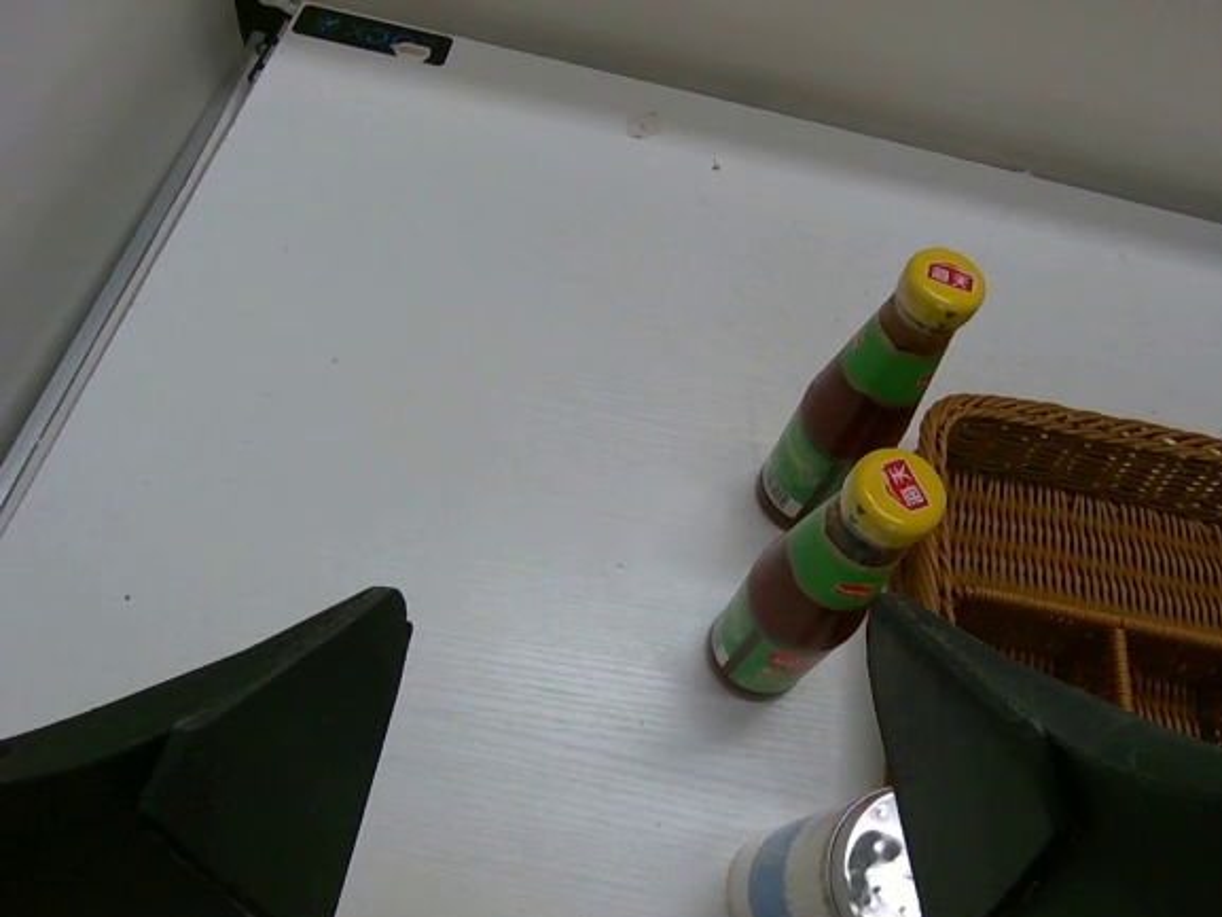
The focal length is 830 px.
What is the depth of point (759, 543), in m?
0.47
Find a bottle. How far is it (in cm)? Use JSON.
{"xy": [858, 407], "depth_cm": 38.0}
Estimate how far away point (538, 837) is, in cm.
38.6
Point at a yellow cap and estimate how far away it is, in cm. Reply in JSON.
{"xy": [892, 502], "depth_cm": 27.6}
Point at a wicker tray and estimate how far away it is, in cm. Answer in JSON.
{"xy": [1170, 570], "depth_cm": 50.3}
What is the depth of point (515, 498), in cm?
46.1
